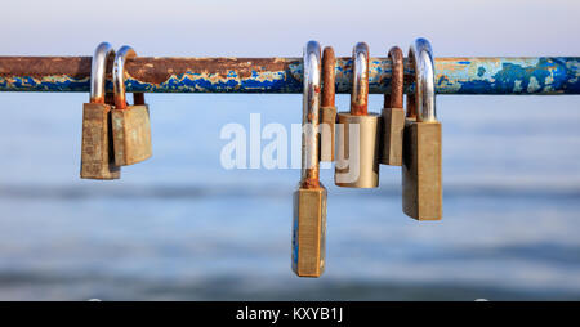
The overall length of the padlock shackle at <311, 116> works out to 68 millimetres.
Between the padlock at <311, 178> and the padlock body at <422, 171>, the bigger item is the padlock.
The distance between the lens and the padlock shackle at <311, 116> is 397 millimetres.
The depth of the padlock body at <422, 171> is 401 millimetres.
